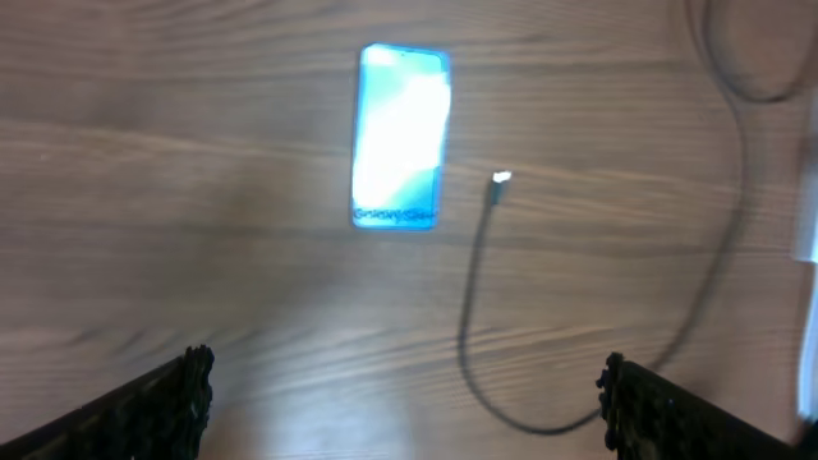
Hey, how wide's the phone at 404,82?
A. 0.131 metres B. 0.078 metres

B

